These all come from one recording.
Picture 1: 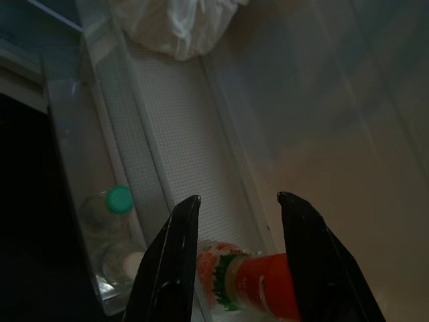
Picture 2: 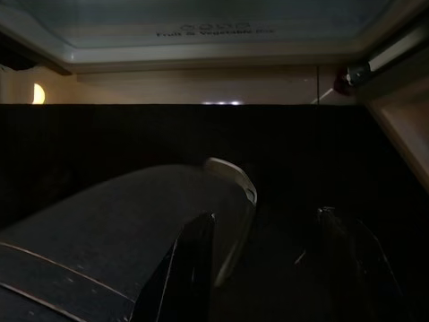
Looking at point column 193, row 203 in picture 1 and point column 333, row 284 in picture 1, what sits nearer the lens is point column 333, row 284 in picture 1.
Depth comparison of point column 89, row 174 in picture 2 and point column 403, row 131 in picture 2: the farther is point column 89, row 174 in picture 2.
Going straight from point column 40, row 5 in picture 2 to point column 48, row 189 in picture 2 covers 293 mm.
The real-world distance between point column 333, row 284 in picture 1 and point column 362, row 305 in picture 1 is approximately 7 mm.
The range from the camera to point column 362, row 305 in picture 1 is 62 mm.
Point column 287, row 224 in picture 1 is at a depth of 98 mm.
